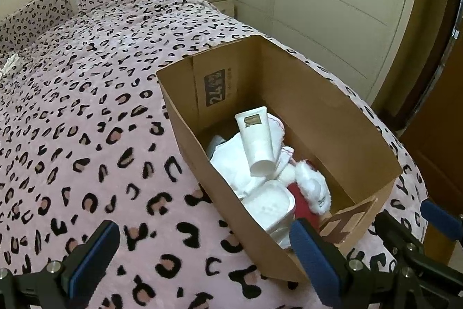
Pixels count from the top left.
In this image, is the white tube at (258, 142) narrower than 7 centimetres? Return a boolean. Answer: true
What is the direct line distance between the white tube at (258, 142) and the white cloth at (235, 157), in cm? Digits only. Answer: 3.1
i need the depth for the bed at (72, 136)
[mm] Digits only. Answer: 385
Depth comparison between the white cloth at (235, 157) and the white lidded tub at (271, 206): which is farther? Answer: white cloth
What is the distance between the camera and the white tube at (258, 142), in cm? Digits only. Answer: 23.0
